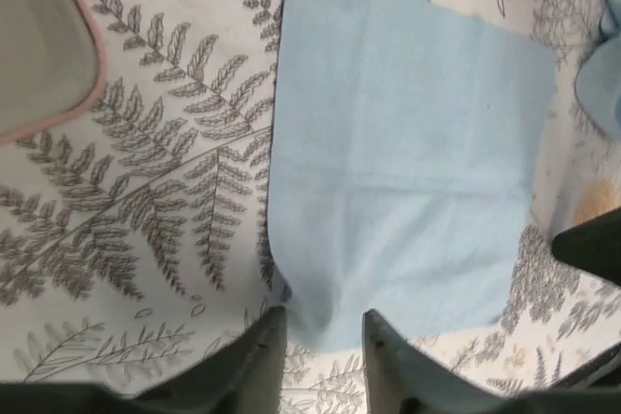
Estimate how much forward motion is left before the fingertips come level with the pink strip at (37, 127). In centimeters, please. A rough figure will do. Projected onto the approach axis, the distance from the fingertips to the pink strip at (37, 127) comes to 1 cm.
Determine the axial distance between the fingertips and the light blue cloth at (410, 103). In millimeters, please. Counting only the direction the gripper points, the light blue cloth at (410, 103) is ahead of the jaw tips by 68 mm.
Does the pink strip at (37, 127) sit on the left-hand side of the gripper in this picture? Yes
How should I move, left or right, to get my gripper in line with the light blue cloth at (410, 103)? The side of the gripper that the light blue cloth at (410, 103) is on is the right.
